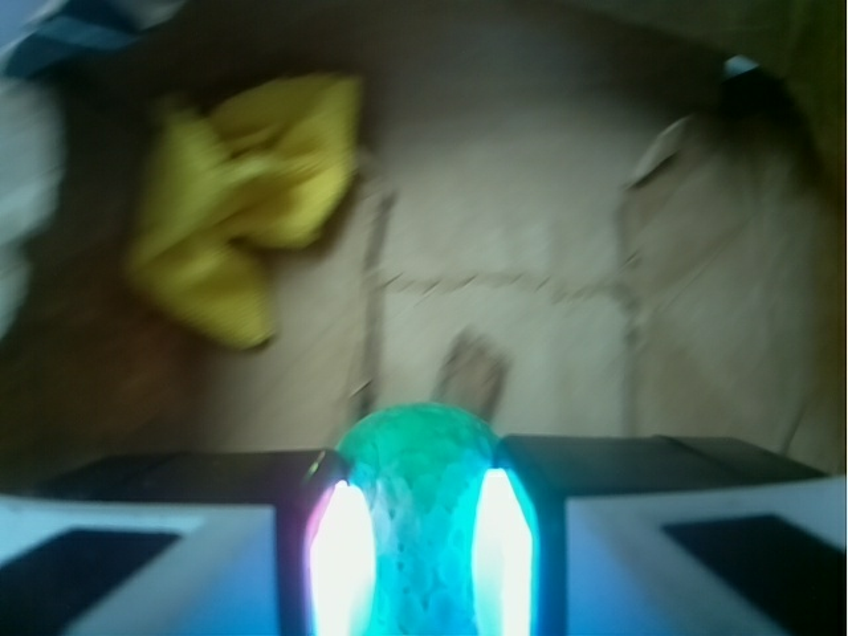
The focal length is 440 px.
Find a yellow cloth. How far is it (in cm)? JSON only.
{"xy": [255, 172], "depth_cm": 14.2}
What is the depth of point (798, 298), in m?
0.15
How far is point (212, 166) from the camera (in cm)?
12.8
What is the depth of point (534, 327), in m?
0.17
